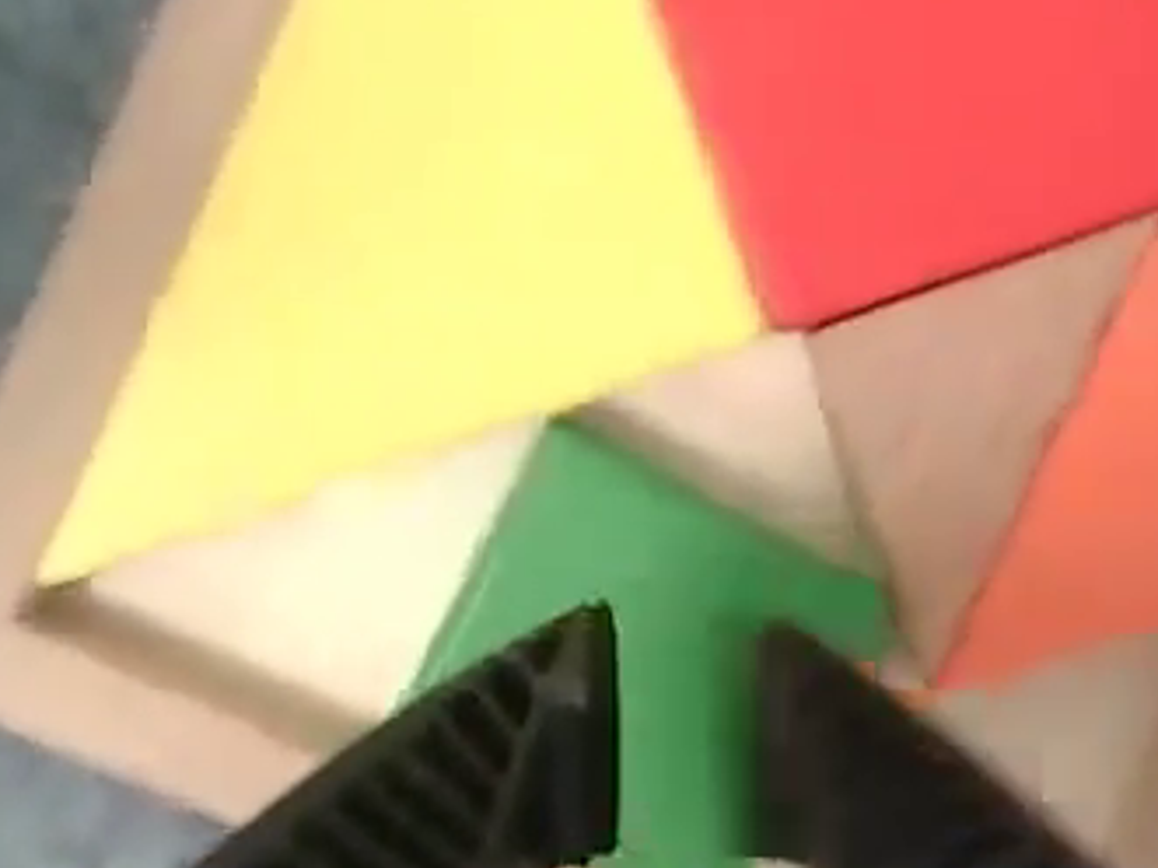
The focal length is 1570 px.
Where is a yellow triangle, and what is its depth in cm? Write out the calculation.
Location: (463, 232)
Endpoints: (263, 78), (746, 291)
Span in the image = √((746 − 263)² + (291 − 78)²) = 528 px
Actual span ≈ 4.5 cm
Distance from the camera = focal length × actual span ÷ span in the image = 1570 × 4.5 ÷ 528 = 13.4 cm
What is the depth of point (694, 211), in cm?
13.9
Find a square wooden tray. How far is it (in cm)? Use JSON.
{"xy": [1152, 775], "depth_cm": 15.3}
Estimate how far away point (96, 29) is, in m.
0.144
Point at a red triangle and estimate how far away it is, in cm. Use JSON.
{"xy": [960, 57], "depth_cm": 13.8}
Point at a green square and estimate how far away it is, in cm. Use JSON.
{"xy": [592, 530], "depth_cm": 14.0}
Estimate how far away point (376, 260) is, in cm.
13.8
